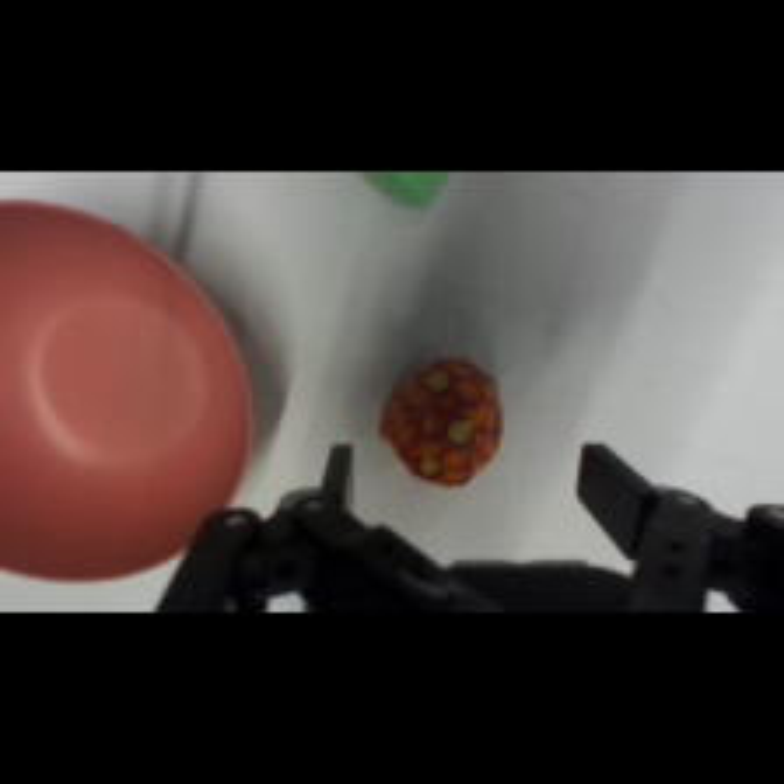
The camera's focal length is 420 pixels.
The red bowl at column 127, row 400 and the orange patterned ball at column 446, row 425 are 18.2 centimeters apart.
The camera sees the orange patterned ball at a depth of 20.4 centimeters.
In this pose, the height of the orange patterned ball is 5.6 centimeters.
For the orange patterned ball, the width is 5.8 centimeters.
